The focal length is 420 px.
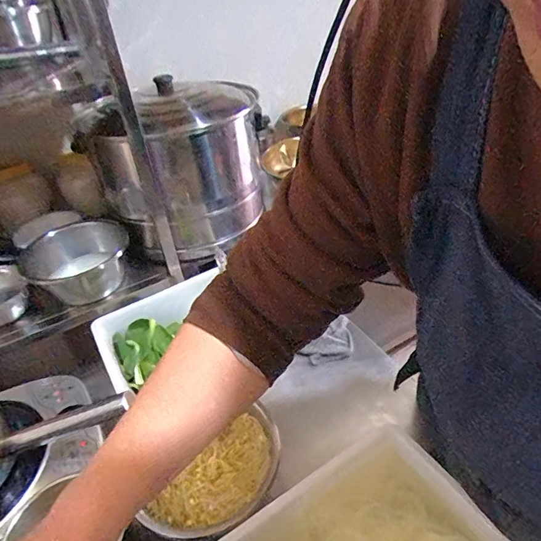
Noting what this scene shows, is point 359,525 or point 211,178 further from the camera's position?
point 211,178

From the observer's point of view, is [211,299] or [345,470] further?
[345,470]

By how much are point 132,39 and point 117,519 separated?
0.791 m

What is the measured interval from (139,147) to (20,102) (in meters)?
0.207

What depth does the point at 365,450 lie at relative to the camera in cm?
57.0

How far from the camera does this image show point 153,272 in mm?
927

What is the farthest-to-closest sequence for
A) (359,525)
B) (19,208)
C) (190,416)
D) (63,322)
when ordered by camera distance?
(19,208)
(63,322)
(359,525)
(190,416)

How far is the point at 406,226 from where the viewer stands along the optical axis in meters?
0.286

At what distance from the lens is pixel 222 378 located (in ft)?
1.141

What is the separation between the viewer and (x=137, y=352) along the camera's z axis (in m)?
0.773

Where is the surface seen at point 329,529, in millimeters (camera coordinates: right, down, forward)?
(73, 318, 517)

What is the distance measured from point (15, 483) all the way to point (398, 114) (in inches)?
28.78

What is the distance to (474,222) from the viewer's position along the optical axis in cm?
24.4

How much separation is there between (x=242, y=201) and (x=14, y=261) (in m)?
0.511

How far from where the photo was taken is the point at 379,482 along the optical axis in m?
0.551

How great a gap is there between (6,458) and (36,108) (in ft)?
1.955

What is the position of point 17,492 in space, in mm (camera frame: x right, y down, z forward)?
(-383, 336, 638)

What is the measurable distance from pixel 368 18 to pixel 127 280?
0.753m

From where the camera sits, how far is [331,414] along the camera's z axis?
0.756 metres

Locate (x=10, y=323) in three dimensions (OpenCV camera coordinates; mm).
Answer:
(-508, 104, 823)

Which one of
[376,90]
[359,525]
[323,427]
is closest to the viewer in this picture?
[376,90]

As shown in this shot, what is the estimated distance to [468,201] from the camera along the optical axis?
9.48 inches

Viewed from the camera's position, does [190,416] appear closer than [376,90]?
No
